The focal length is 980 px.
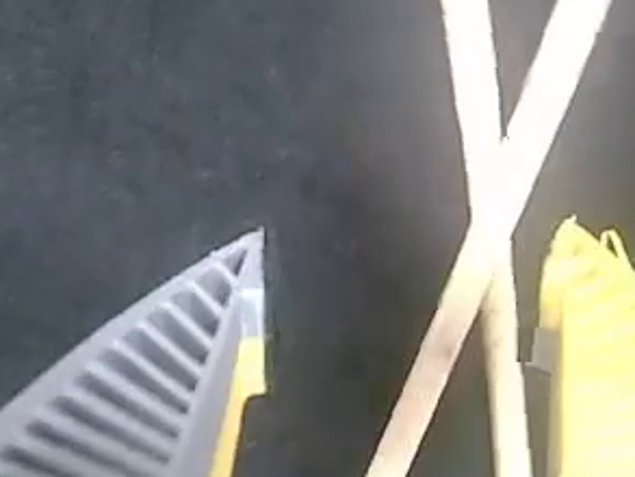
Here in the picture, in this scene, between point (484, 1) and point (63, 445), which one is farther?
point (484, 1)

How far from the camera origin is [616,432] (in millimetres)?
95

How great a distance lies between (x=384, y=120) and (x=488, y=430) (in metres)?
0.064

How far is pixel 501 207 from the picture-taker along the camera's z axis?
0.512ft

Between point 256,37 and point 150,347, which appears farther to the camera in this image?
point 256,37

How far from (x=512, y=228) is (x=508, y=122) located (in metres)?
0.019

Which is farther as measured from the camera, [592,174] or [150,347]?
[592,174]

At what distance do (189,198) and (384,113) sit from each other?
3.2 cm

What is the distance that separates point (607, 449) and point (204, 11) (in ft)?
0.262

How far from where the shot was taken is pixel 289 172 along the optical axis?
14.9 cm

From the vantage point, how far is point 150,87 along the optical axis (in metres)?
0.141

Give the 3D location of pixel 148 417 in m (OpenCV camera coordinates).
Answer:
(-0.017, 0.018, 0.103)

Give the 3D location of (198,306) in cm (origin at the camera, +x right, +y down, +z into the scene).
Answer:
(-1.4, 0.8, 11.9)

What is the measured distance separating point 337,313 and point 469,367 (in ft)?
0.085

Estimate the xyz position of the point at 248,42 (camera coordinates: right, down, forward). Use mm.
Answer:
(-10, -28, 139)

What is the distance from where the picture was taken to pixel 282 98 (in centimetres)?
14.3

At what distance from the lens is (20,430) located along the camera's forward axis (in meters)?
0.099

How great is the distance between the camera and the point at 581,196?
0.511ft

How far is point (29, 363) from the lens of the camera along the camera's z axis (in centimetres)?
16.5

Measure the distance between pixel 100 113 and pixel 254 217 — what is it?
1.10 inches

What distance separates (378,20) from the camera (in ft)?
0.455
